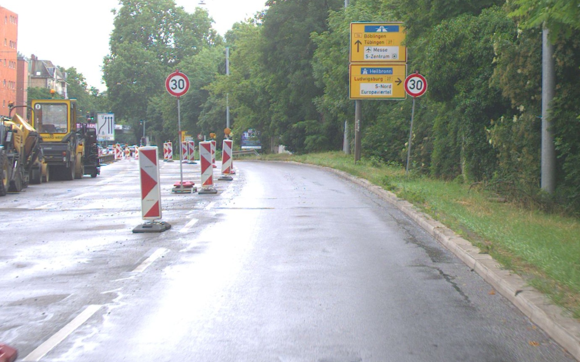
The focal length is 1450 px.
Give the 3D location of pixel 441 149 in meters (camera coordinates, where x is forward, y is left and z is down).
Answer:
(52.54, -5.53, -1.12)

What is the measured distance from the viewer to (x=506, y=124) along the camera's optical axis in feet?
107

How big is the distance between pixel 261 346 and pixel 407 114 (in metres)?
54.3

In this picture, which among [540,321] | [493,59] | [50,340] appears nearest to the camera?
[50,340]

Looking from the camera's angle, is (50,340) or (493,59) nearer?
(50,340)

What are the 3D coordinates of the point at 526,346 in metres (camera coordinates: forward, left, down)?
(10.01, -1.64, 1.14)

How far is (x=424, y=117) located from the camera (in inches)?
2142

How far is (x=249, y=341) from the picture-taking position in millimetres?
10173

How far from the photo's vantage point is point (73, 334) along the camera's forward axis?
10.4 metres

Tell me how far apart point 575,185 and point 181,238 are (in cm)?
1459

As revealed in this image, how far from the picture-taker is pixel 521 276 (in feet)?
44.3

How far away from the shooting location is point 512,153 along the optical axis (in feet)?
117

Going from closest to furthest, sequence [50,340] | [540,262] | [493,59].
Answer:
1. [50,340]
2. [540,262]
3. [493,59]

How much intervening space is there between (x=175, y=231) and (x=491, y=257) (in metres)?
7.27

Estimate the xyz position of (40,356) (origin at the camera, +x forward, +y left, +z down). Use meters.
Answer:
(9.48, 1.62, 1.13)

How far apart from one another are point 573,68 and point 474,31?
4.87 metres

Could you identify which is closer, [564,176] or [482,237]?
[482,237]

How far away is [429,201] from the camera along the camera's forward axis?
26.0 metres

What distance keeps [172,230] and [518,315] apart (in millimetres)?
10631

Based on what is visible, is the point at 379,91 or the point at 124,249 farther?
the point at 379,91

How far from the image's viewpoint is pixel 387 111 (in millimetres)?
67451

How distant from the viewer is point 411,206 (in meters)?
26.8

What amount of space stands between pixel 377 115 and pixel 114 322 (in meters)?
56.2
